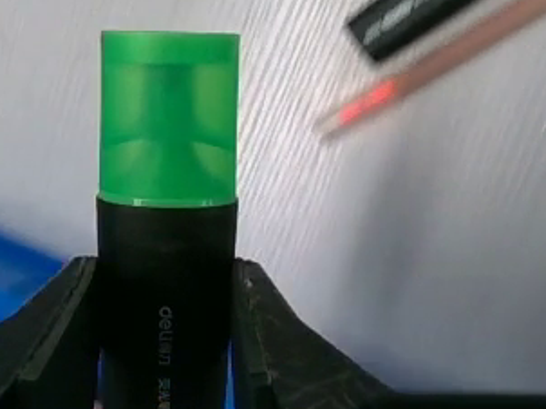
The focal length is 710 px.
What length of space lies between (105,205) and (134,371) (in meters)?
0.03

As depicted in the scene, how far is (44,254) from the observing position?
14.18 inches

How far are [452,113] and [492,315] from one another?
0.296 ft

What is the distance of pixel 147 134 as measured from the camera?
121mm

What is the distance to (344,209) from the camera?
331mm

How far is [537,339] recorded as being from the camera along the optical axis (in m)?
0.32

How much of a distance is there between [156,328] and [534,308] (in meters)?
0.23

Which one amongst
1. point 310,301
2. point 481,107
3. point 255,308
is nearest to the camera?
point 255,308

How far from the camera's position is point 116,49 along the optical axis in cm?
12.1

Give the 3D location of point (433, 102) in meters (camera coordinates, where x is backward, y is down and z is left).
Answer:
(-0.320, -0.045, -0.069)

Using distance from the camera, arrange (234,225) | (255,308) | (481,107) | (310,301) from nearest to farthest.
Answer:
1. (255,308)
2. (234,225)
3. (481,107)
4. (310,301)

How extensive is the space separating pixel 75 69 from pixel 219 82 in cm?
24.9

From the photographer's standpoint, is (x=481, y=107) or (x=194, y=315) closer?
(x=194, y=315)

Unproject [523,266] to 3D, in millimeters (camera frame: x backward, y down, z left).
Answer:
(-318, 27, -107)

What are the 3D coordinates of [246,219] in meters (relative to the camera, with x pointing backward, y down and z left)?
(-0.340, 0.007, 0.013)

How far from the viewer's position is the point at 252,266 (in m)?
0.14

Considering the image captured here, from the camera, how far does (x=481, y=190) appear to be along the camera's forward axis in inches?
12.56

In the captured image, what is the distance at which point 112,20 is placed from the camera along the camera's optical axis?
0.34 meters

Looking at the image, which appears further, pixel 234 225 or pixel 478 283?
pixel 478 283

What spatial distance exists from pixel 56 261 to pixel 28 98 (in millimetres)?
86

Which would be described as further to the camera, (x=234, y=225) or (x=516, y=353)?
(x=516, y=353)

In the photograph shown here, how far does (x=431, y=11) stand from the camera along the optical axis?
0.998ft

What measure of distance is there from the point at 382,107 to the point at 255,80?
0.194 feet
